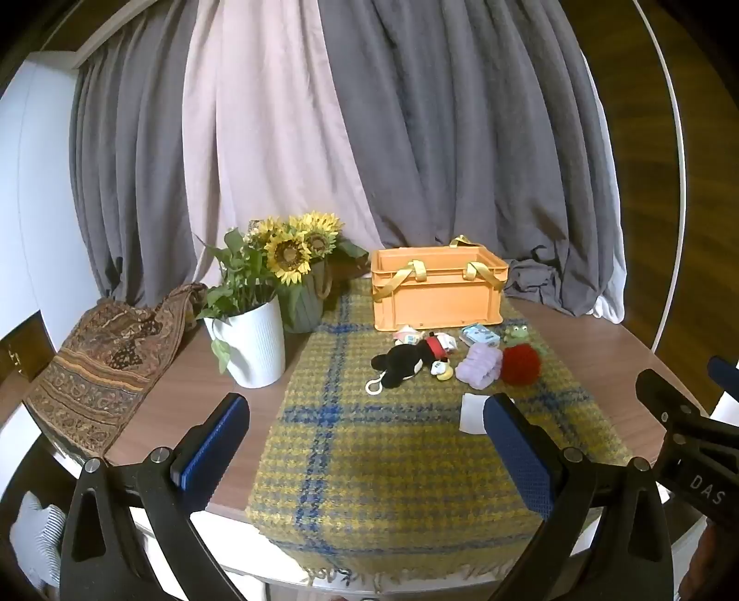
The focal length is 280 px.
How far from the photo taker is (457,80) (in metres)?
0.490

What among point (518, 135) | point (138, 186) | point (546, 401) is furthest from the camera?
point (138, 186)

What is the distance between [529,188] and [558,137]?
6.67 inches

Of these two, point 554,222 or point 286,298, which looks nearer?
point 286,298

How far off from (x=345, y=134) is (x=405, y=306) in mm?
485

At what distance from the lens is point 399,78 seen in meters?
0.506

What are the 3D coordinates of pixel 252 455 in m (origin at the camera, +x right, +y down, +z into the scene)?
(-0.162, 0.201, 0.346)

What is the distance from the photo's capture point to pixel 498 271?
0.543 metres

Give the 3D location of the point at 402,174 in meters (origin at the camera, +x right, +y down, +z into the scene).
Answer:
(0.088, -0.339, 0.624)

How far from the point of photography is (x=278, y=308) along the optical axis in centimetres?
47.5

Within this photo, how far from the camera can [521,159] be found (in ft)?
1.816

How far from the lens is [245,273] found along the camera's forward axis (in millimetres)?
421

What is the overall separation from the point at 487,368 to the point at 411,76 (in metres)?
0.660

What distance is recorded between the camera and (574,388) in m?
0.377

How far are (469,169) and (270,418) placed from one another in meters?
0.684

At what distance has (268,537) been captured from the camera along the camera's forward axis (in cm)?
26.7

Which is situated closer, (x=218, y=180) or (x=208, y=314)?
(x=208, y=314)

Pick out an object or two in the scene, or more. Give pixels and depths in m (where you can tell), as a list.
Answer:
- patterned cloth [106,361]
- white vase [252,345]: 0.437 m
